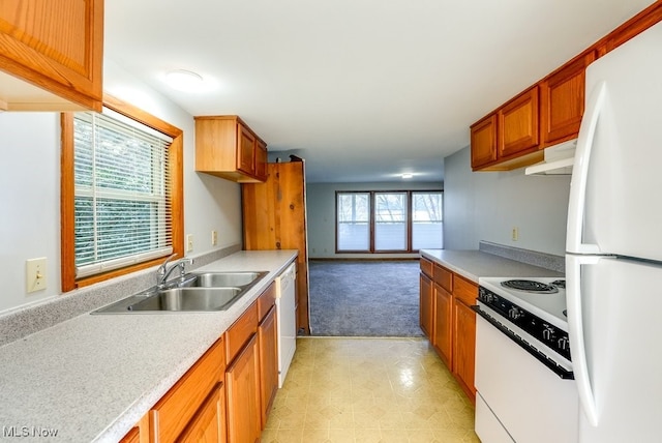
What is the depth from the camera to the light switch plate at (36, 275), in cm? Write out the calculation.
Opposite edges: (36, 258), (36, 291)
Actual span across the view ≈ 12.0 cm
Span in the image = 291 − 258 = 33 px
Focal length ≈ 300 px
Distance from the camera = focal length × actual span ÷ span in the image = 300 × 12.0 ÷ 33 = 109.1 cm
